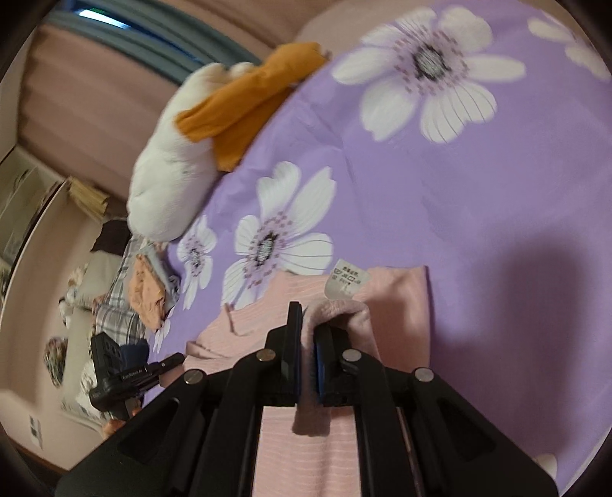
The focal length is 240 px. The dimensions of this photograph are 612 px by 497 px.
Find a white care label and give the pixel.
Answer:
(346, 281)

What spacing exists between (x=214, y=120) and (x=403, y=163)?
287 mm

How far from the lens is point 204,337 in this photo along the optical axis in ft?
1.131

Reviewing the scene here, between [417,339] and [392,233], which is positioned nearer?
[417,339]

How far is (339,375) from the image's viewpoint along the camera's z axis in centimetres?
7.5

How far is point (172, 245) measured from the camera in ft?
2.074

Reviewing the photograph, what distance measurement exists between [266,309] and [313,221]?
0.110m

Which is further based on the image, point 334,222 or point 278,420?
point 334,222

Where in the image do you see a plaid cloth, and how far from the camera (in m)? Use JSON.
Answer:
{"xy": [115, 314], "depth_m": 0.876}

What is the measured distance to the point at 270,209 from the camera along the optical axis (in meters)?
0.348

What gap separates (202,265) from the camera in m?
0.502

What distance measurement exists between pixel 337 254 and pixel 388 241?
0.053 meters

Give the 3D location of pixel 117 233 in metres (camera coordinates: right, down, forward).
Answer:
(-1.323, -0.116, 1.234)

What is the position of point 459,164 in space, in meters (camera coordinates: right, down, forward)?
(0.119, -0.067, 0.147)

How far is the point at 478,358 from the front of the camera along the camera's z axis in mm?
93

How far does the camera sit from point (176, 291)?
1.983 feet

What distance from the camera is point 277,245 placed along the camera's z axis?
0.295 m

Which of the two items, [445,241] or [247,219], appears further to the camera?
[247,219]

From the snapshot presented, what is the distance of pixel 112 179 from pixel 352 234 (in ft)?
5.828
